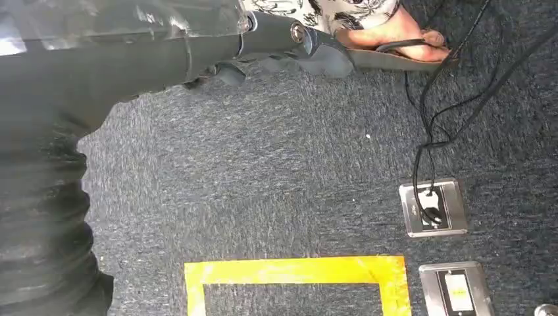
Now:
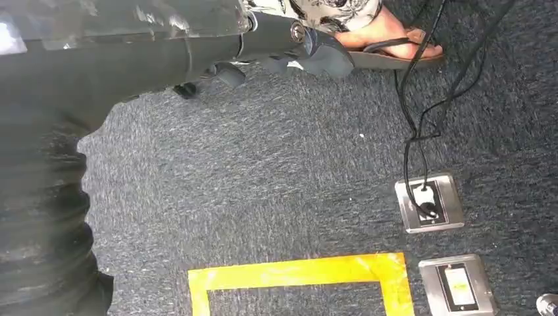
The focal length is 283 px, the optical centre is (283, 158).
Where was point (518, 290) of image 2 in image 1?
[517, 299]
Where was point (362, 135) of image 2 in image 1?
[368, 136]
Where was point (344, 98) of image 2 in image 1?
[352, 97]
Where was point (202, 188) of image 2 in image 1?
[202, 181]
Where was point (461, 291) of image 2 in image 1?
[460, 297]
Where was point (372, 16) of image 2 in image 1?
[388, 15]
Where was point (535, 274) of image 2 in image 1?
[535, 284]
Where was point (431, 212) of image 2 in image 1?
[436, 218]
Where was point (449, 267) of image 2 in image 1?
[449, 273]
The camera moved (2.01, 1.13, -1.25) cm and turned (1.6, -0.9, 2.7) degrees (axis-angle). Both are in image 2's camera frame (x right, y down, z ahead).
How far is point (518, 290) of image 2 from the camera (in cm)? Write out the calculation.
Match in image 1: (517, 299)
Lens distortion: small
Without the rotation = (517, 299) rotated by (-1.6, 0.9, -2.7) degrees = (535, 299)
Parallax in x = 535 - 518 = 17 px
Pixels from centre = 535 - 283 = 252 px
Depth = (focal length * move right - pixels from centre * move ahead) / parallax = (283 * 2.01 - 252 * (-1.25)) / 17 = (568.83 - (-315)) / 17 = 883.83 / 17 = 52.0 cm
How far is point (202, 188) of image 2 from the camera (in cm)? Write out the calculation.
Match in image 1: (202, 181)
Lens distortion: small
Without the rotation = (202, 181) rotated by (-1.6, 0.9, -2.7) degrees = (208, 193)
Parallax in x = 208 - 202 = 6 px, too small to triangulate
Estimated depth: about 80.6 cm
